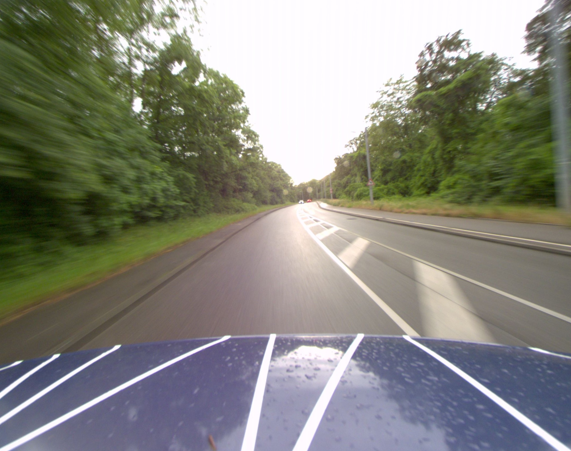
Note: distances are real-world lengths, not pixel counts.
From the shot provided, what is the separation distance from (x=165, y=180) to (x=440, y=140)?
26552mm

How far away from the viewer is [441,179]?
27.6 meters

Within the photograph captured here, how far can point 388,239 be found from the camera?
10658 millimetres

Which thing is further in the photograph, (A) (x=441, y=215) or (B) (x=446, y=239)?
(A) (x=441, y=215)

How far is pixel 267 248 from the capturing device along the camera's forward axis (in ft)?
31.3

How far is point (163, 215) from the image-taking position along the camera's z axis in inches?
595

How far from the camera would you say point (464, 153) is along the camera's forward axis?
78.9 feet

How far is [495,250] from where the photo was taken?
7.83 meters

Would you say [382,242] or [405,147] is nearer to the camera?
[382,242]

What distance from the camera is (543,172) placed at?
1167cm

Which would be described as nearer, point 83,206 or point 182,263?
point 182,263

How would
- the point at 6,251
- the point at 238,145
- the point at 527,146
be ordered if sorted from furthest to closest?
the point at 238,145 > the point at 527,146 > the point at 6,251

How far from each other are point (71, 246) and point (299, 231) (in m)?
9.80

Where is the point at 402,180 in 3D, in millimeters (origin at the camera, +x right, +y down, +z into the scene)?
(15210, -6020, 34324)

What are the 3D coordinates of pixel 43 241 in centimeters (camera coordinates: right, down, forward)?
(-687, 45, 707)

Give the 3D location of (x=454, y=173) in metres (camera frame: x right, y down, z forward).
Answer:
(16.71, -5.24, 26.24)

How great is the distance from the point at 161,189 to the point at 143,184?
218cm

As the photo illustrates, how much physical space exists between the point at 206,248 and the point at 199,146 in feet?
39.0

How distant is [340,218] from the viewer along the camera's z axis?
21.7 m

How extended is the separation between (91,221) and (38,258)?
2350mm

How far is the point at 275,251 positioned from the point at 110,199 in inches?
221

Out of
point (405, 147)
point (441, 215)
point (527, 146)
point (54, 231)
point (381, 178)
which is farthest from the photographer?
point (381, 178)

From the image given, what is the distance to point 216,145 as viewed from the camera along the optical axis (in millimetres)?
18757
